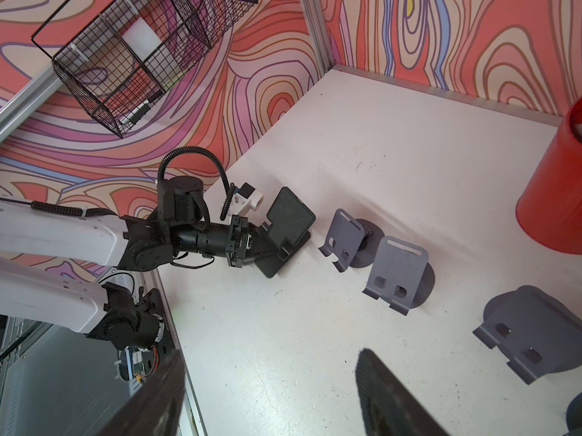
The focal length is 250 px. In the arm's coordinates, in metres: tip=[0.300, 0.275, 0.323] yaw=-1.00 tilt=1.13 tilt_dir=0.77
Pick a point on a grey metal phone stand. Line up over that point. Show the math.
Grey metal phone stand: at (546, 342)
Spot straight below the gripper: (367, 402)
Error right in the image ≈ 0.183 m
Error up in the image ≈ 0.042 m
Image right, in the arm's axes = (cos(yaw), sin(yaw)) = (cos(-1.00), sin(-1.00)) = (0.540, -0.841)
Image up, in the arm's axes = (-sin(yaw), cos(yaw)) = (0.841, 0.540)
Move = error right × image right + error up × image up = 0.183 × (0.540, -0.841) + 0.042 × (0.841, 0.540) = (0.134, -0.131) m
New position = tip + move = (0.300, 0.275) + (0.134, -0.131) = (0.434, 0.144) m
Distance to move = √(0.134² + (-0.131)²) = 0.187 m
Already lined up (within 0.02 m)? 0.187 ≥ 0.02, so no
